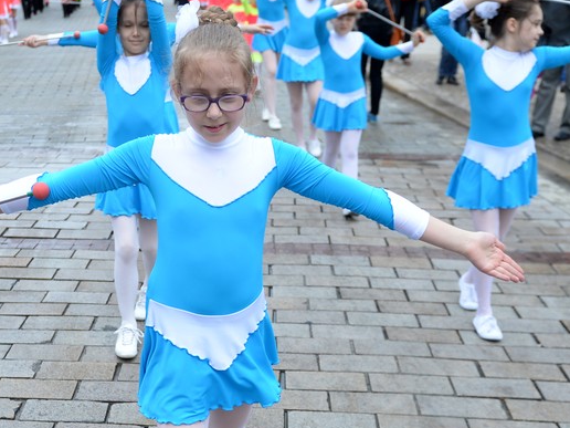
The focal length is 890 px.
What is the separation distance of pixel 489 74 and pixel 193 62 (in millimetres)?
3210

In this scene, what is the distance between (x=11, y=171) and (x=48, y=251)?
2.55 meters

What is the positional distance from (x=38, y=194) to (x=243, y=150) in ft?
2.22

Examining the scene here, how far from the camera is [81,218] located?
25.2ft

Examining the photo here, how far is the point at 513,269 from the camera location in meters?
2.87

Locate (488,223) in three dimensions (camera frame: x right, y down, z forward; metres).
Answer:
(1.22, 0.07, 5.69)

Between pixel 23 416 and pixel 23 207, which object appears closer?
pixel 23 207

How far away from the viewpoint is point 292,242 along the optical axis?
7175 mm

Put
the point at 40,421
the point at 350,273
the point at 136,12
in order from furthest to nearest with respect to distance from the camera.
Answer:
1. the point at 350,273
2. the point at 136,12
3. the point at 40,421

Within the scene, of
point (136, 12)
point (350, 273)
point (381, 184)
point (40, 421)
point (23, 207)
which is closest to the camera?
point (23, 207)

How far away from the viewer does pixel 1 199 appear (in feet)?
8.94

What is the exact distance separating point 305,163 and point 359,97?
4.84 m

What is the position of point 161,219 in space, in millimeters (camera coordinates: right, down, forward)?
(-406, 18, 2925)

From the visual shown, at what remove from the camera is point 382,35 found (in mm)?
12062

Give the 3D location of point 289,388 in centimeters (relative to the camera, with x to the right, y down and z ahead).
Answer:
(2, 92, 470)

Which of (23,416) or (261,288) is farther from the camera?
(23,416)

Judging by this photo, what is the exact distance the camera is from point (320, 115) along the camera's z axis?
7807mm

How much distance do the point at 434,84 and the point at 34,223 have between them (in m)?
9.43

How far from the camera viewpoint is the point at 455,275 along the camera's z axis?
667 cm

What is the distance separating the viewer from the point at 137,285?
17.0 ft

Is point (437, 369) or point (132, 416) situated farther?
point (437, 369)

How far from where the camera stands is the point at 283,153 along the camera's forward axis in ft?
9.73

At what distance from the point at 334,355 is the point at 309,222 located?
2702mm
